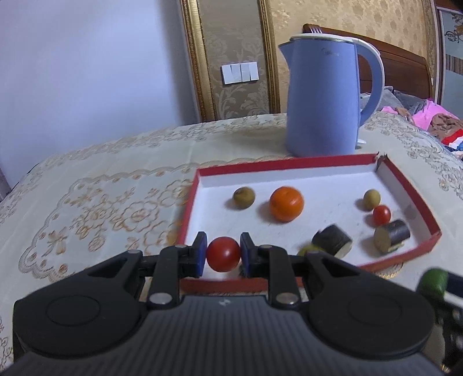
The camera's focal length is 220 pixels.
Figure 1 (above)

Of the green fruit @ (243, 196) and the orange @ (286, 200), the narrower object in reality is the green fruit.
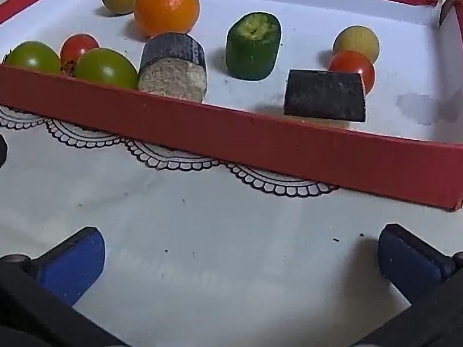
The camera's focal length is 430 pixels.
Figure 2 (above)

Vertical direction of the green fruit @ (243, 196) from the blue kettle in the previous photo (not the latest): down
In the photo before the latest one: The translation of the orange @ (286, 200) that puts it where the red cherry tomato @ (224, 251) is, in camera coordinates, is 7.4 cm left, 2.0 cm down and 12.7 cm back.
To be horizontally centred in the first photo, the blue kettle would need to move left.
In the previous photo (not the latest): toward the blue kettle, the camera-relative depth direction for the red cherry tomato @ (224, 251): farther
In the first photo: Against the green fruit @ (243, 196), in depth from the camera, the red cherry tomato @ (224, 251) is closer.
